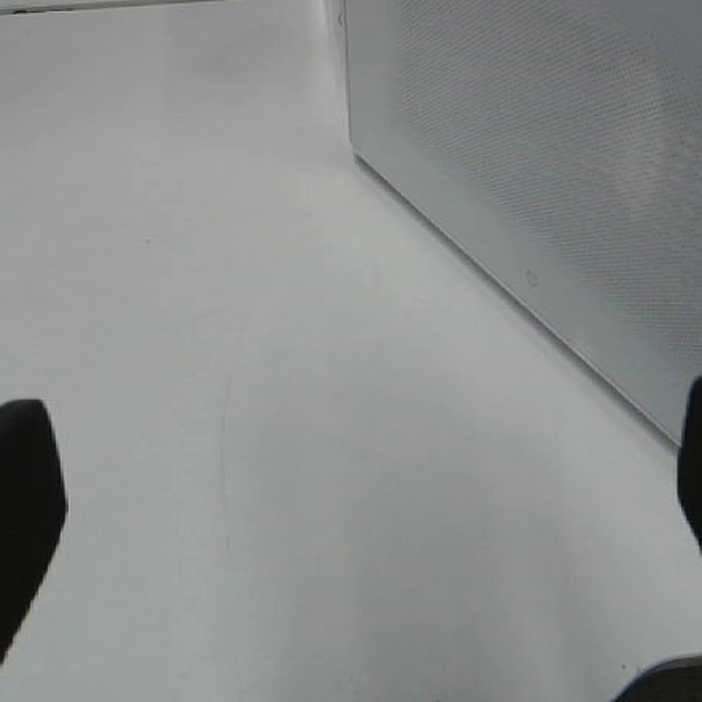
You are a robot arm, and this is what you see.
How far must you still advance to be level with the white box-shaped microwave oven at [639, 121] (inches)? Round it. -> Around 9 inches to go.
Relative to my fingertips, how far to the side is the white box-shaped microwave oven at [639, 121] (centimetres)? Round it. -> Maybe 11 centimetres right.
